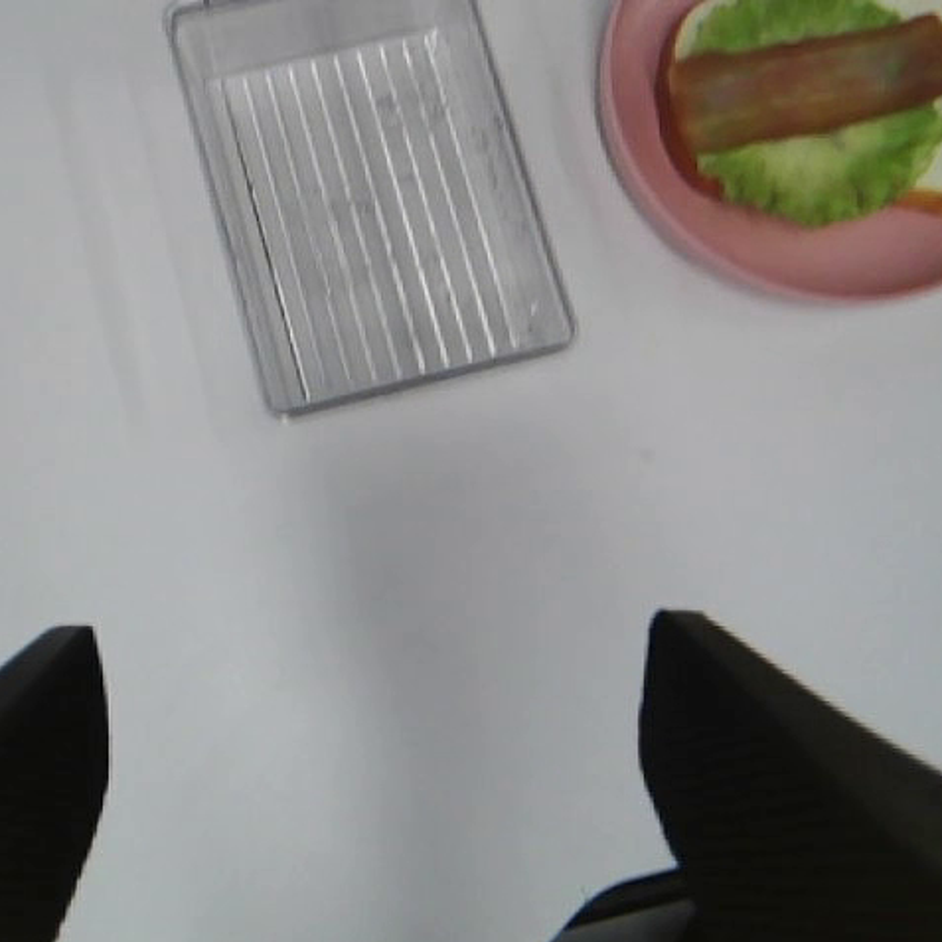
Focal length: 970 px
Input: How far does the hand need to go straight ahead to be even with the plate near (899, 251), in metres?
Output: 0.34
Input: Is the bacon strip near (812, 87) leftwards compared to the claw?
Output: no
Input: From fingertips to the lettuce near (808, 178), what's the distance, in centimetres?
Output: 39
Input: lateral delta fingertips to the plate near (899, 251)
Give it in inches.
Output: 10 to the right
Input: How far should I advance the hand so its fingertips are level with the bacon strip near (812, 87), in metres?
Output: 0.36
